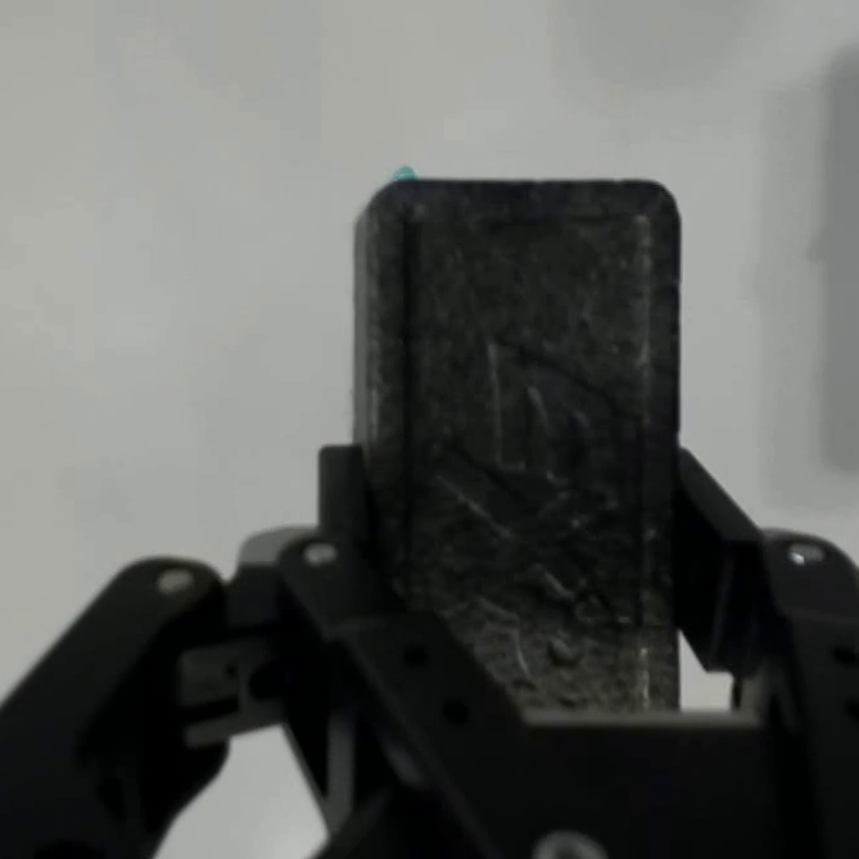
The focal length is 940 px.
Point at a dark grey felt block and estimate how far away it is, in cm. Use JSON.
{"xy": [518, 272], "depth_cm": 13.9}
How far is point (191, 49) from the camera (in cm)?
30.0
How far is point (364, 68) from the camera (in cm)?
30.1
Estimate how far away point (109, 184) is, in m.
0.300
